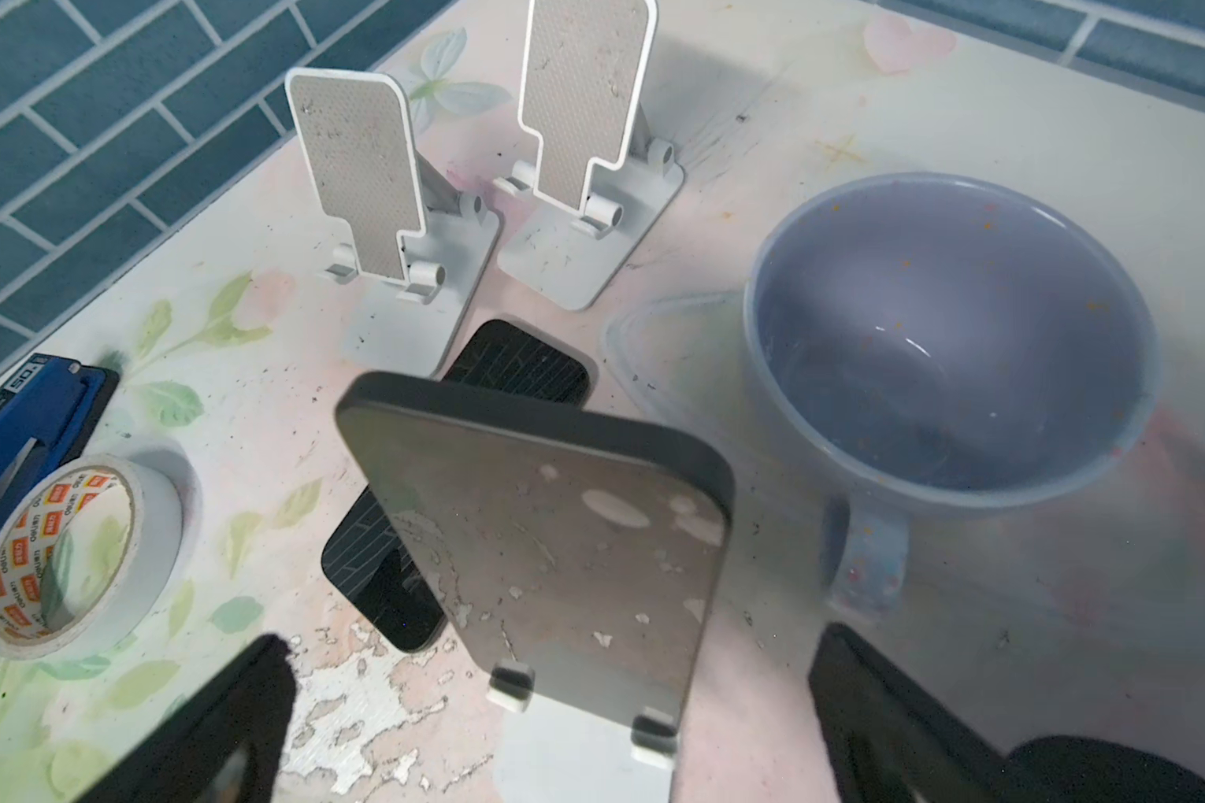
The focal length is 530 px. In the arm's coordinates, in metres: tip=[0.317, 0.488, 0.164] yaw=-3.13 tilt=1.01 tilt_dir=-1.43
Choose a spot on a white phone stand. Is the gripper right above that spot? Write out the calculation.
White phone stand: pixel (591, 758)
Going straight down, the gripper lands at: (576, 664)
Gap right in the picture ≈ -0.008 m (measured parallel to the ground, though from here the point appears right of the landing spot)
Gap up in the picture ≈ -0.028 m
Picture right, in the arm's axes = (cos(yaw), sin(yaw)) = (cos(-3.13), sin(-3.13)) = (-1.000, -0.012)
Picture up, in the arm's axes = (-sin(yaw), cos(yaw)) = (0.012, -1.000)
Move = gap right * picture right + gap up * picture up = -0.008 * (-1.000, -0.012) + (-0.028) * (0.012, -1.000) = (0.008, 0.028) m
Target = tip + move = (0.317, 0.488) + (0.008, 0.028) = (0.325, 0.516) m
Distance to move = sqrt(0.008^2 + 0.028^2) = 0.029 m
Lined up (within 0.02 m)? 0.029 >= 0.02, so no
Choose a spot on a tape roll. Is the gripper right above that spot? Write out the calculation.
Tape roll: pixel (76, 553)
Going straight down, the gripper lands at: (576, 664)
Gap right in the picture ≈ -0.292 m
Gap up in the picture ≈ 0.056 m
Picture right, in the arm's axes = (cos(yaw), sin(yaw)) = (cos(-3.13), sin(-3.13)) = (-1.000, -0.012)
Picture up, in the arm's axes = (-sin(yaw), cos(yaw)) = (0.012, -1.000)
Move = gap right * picture right + gap up * picture up = -0.292 * (-1.000, -0.012) + 0.056 * (0.012, -1.000) = (0.293, -0.052) m
Target = tip + move = (0.317, 0.488) + (0.293, -0.052) = (0.610, 0.436) m
Distance to move = sqrt(0.293^2 + (-0.052)^2) = 0.298 m
Lined up (within 0.02 m)? 0.298 >= 0.02, so no
